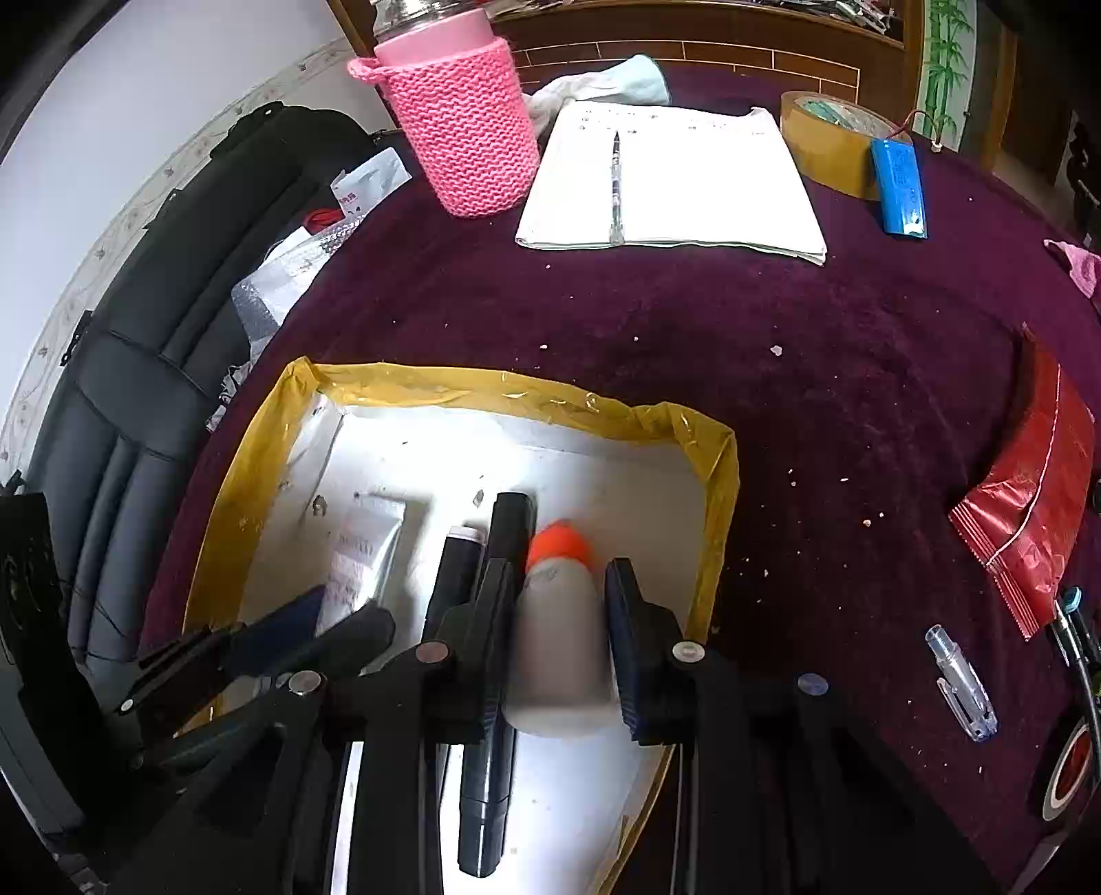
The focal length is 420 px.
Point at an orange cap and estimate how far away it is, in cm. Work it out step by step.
Location: (560, 545)
Edge pixels: (529, 546), (588, 545)
Size in the image = √((588 − 529)² + (546 − 545)²) = 59 px
True size ≈ 1.9 cm
Depth = focal length × true size ÷ size in the image = 420 × 1.9 ÷ 59 = 13.5 cm
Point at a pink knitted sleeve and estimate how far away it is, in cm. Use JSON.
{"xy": [460, 131], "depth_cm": 18.2}
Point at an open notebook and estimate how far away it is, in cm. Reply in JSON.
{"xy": [682, 186], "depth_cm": 20.3}
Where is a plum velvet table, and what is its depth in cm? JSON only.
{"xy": [861, 386], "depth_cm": 14.6}
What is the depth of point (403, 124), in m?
0.181
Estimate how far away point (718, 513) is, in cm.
10.6
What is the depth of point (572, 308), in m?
0.194
